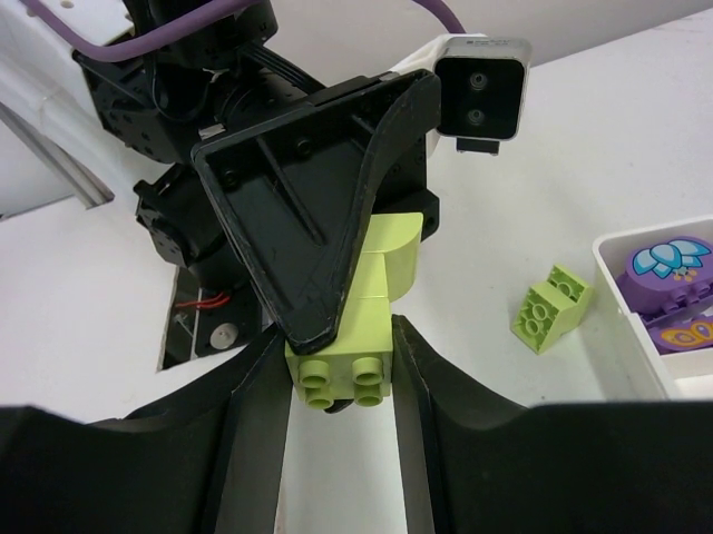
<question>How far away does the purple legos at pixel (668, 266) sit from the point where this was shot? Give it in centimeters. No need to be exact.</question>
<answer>30 cm</answer>
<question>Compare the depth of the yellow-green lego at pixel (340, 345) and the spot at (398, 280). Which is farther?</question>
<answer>the spot at (398, 280)</answer>
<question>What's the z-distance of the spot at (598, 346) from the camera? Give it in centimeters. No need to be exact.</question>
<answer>34 cm</answer>
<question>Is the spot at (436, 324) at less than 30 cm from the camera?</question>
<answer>no</answer>
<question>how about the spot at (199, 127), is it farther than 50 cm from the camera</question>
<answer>no</answer>
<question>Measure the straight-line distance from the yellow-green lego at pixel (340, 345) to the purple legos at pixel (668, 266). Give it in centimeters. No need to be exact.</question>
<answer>28 cm</answer>
